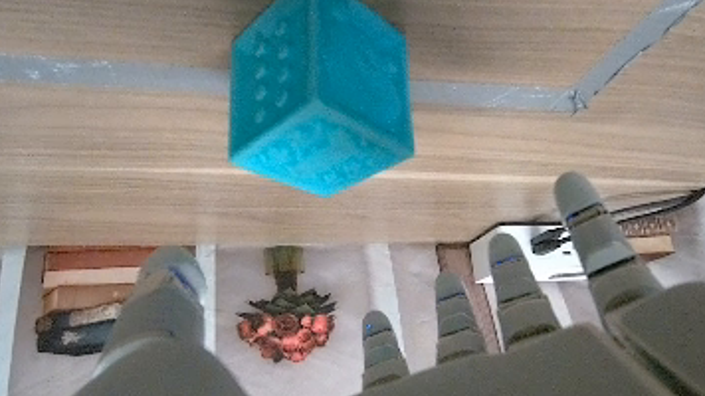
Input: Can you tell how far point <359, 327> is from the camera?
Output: ~45.0 cm.
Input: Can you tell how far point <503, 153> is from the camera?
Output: ~31.3 cm.
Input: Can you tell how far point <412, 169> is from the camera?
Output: ~32.4 cm.
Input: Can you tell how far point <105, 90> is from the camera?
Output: ~22.3 cm.
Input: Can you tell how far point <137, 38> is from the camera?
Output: ~19.3 cm.
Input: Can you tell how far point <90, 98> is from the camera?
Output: ~22.8 cm.
